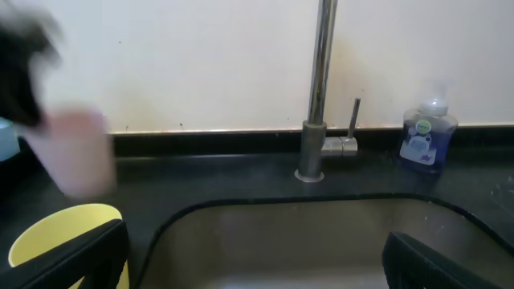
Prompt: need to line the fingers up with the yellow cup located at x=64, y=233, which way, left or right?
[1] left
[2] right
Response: 1

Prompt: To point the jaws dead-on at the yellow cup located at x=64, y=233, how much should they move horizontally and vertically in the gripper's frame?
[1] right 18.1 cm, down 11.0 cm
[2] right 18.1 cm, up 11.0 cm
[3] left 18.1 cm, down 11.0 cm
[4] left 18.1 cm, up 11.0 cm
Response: 3

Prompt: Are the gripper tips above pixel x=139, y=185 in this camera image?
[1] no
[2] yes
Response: 1

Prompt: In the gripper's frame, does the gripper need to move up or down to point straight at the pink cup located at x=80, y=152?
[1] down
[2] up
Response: 1

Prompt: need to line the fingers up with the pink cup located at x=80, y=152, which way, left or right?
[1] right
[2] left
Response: 2

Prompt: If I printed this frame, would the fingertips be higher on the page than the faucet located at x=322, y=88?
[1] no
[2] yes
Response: 1

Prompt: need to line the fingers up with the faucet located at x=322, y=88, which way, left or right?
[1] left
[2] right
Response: 2

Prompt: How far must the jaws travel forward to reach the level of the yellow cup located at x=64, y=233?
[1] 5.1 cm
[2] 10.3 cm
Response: 2

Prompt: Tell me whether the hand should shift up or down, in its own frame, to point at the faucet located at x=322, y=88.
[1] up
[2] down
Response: 2

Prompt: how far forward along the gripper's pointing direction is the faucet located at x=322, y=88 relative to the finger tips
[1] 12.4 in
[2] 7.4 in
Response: 1

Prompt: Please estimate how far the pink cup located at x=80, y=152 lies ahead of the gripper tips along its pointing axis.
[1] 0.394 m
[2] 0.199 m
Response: 2

